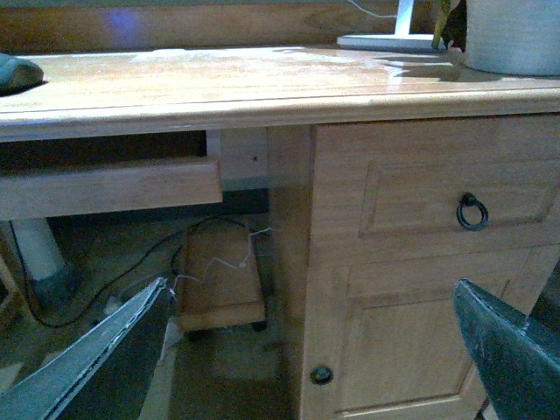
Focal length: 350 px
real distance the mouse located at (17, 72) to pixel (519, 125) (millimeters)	566
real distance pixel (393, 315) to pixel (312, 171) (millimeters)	293
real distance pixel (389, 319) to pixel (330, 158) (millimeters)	306
